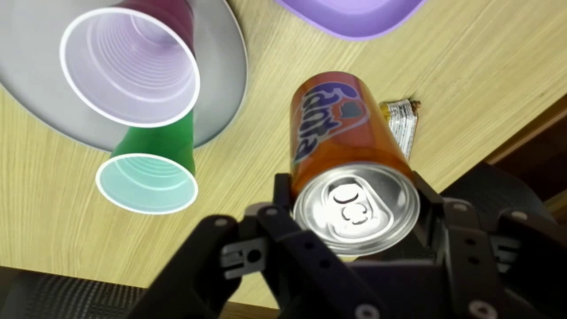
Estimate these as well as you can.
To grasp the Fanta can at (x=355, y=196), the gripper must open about 2.1 inches.
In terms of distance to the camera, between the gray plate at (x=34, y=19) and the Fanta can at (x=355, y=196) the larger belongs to the gray plate.
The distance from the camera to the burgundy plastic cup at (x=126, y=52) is 11.6 inches.
